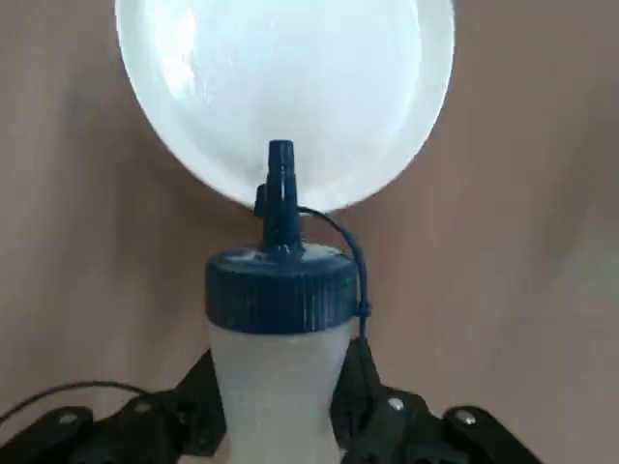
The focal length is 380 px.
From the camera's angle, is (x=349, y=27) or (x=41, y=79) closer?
(x=41, y=79)

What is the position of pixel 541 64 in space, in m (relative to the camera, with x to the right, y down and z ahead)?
(0.172, -0.129, 0.278)

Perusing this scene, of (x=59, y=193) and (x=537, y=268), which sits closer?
(x=59, y=193)

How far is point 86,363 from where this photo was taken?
8.68 inches

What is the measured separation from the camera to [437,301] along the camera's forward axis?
0.995ft

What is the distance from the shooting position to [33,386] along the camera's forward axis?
0.700ft

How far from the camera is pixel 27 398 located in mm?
214

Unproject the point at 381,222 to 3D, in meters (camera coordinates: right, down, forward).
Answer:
(0.049, -0.009, 0.265)

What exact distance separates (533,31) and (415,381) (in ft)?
0.939

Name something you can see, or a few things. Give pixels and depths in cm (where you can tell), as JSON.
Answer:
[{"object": "white IKEA plate", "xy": [289, 82], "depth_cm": 21.8}, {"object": "transparent sauce bottle", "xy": [280, 359]}]

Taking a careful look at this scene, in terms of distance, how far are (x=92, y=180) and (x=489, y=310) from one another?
0.317 meters

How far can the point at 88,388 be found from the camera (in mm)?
224

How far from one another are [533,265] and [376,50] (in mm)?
236

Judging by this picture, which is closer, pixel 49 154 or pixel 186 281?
pixel 49 154

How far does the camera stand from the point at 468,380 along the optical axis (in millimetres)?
342

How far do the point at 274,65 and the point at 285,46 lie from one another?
0.040 feet

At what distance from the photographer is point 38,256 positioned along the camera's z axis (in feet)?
0.648

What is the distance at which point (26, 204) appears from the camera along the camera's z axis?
7.47 inches
